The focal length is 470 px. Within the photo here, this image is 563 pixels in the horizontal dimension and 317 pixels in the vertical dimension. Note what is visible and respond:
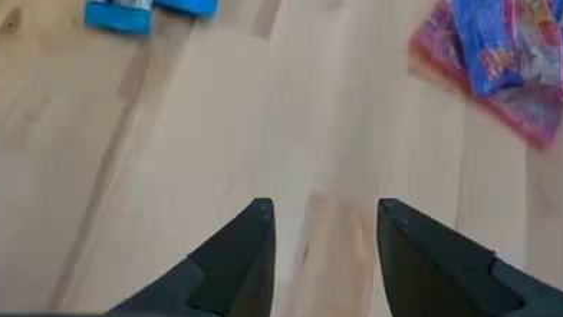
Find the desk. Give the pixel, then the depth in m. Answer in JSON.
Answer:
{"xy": [296, 75], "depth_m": 0.265}

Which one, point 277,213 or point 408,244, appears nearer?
point 408,244

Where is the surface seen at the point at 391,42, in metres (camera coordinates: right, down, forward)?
(0.070, -0.074, 0.291)

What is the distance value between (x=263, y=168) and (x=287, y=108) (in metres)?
0.038

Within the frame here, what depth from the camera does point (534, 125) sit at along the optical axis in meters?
0.298

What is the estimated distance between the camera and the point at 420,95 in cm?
28.4

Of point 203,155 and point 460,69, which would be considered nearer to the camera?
point 203,155

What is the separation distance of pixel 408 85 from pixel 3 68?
0.727 ft

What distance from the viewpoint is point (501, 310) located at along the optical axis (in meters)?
0.059

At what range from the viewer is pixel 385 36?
11.45 inches

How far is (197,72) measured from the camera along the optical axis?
25.0 centimetres

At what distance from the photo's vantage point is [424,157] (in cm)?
27.1

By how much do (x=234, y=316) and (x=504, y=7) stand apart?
0.308 metres

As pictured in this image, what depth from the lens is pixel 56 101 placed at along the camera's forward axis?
22.6cm

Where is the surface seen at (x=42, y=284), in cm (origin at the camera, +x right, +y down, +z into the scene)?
(-10.2, 5.4, 20.1)

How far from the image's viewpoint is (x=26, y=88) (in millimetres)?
224

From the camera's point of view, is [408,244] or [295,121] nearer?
[408,244]

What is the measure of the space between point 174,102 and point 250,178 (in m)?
0.056
